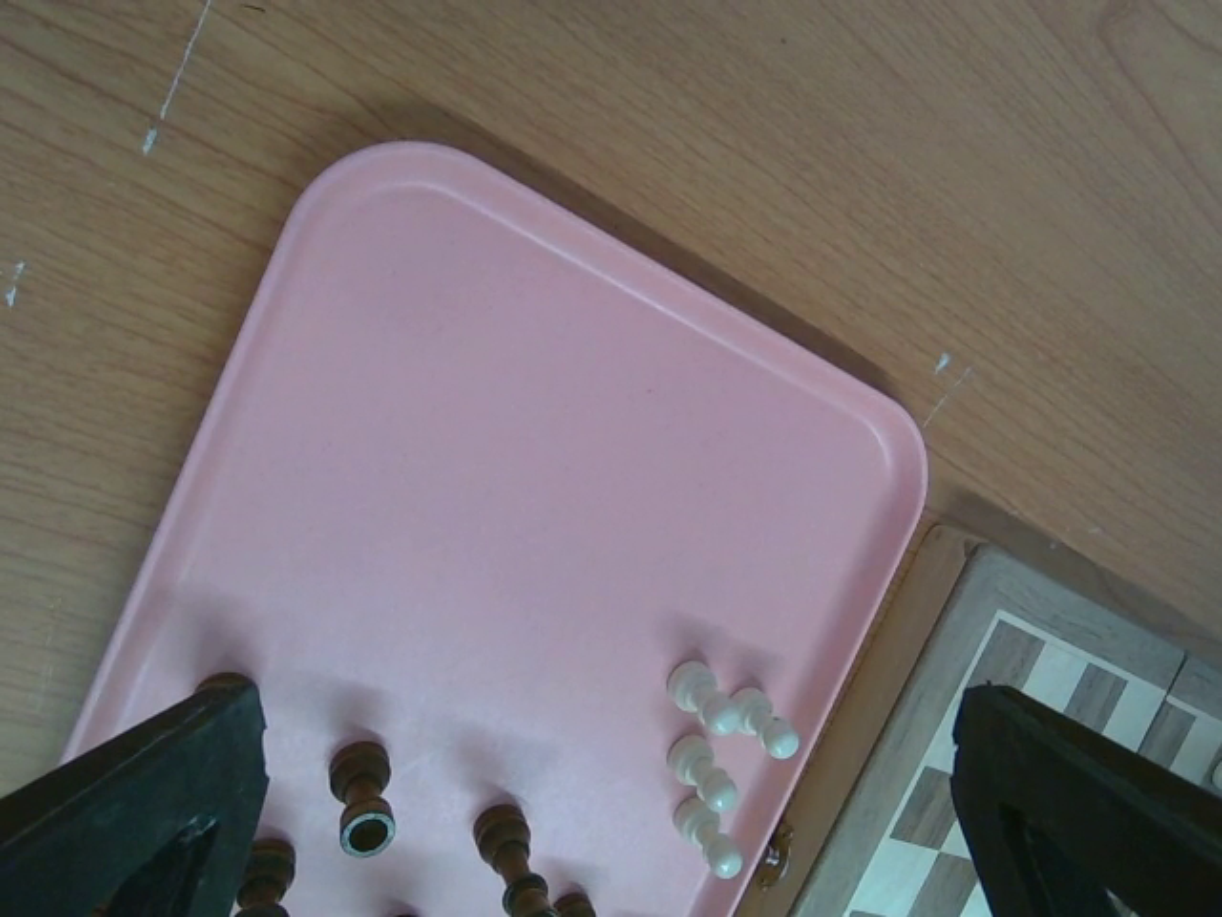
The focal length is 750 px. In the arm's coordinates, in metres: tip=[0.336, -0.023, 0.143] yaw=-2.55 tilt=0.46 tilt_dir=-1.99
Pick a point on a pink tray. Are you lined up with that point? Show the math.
Pink tray: pixel (503, 476)
Where the gripper would land: (436, 503)
Offset right in the image ≈ 0.020 m
Offset up in the image ≈ 0.006 m
Image right, in the arm's axes = (cos(yaw), sin(yaw)) = (cos(-2.55), sin(-2.55)) = (-0.830, -0.558)
Image up, in the arm's axes = (-sin(yaw), cos(yaw)) = (0.558, -0.830)
Move = offset right · image right + offset up · image up = 0.020 · (-0.830, -0.558) + 0.006 · (0.558, -0.830) = (-0.013, -0.016) m
Target = tip + move = (0.336, -0.023) + (-0.013, -0.016) = (0.323, -0.039) m
Distance to move = √((-0.013)² + (-0.016)²) = 0.021 m
Lined up (within 0.02 m)? 0.021 ≥ 0.02, so no
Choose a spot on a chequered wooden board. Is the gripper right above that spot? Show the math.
Chequered wooden board: pixel (919, 874)
Where the gripper would land: (436, 503)
Offset right in the image ≈ 0.173 m
Offset up in the image ≈ -0.162 m
Image right, in the arm's axes = (cos(yaw), sin(yaw)) = (cos(-2.55), sin(-2.55)) = (-0.830, -0.558)
Image up, in the arm's axes = (-sin(yaw), cos(yaw)) = (0.558, -0.830)
Move = offset right · image right + offset up · image up = 0.173 · (-0.830, -0.558) + (-0.162) · (0.558, -0.830) = (-0.234, 0.038) m
Target = tip + move = (0.336, -0.023) + (-0.234, 0.038) = (0.102, 0.015) m
Distance to move = √((-0.234)² + 0.038²) = 0.237 m
Lined up (within 0.02 m)? 0.237 ≥ 0.02, so no
